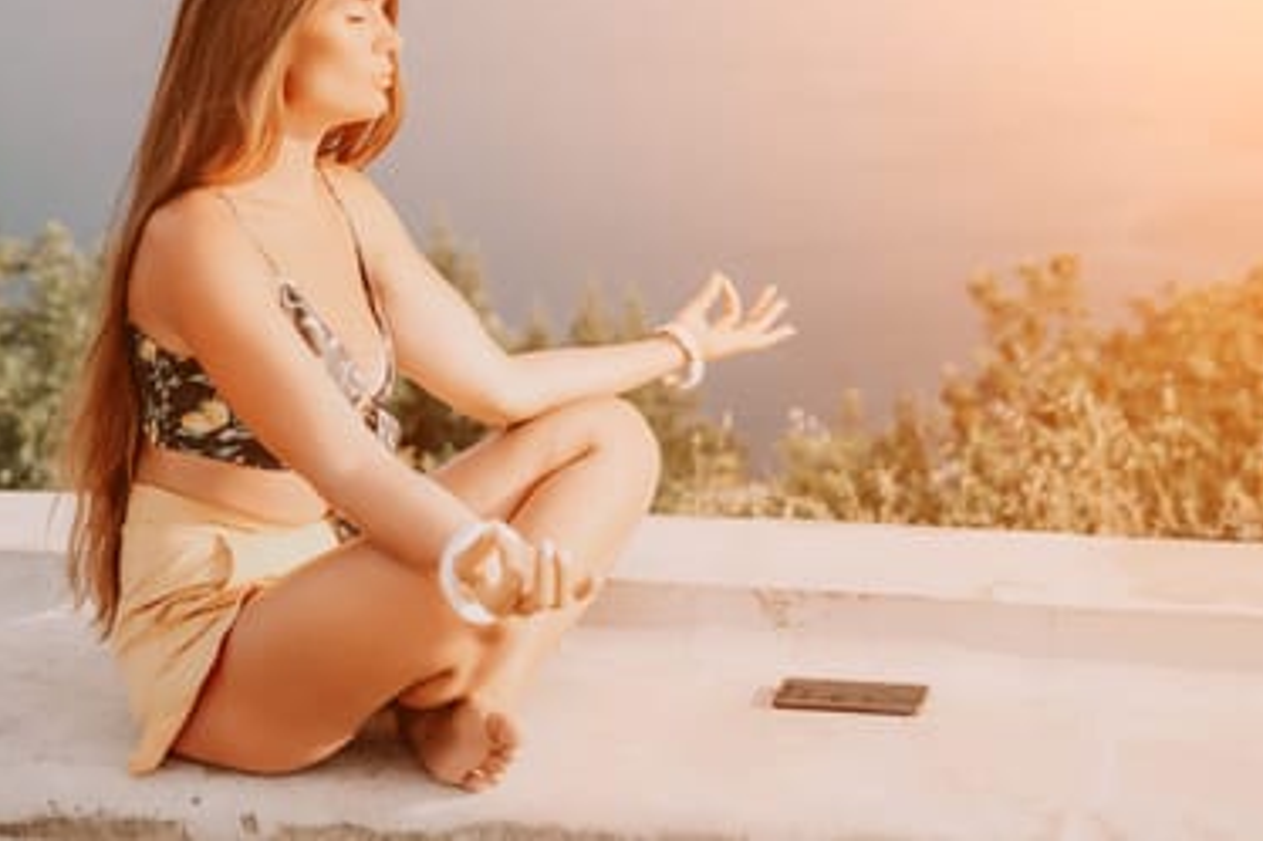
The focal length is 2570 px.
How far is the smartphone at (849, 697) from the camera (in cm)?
310.4
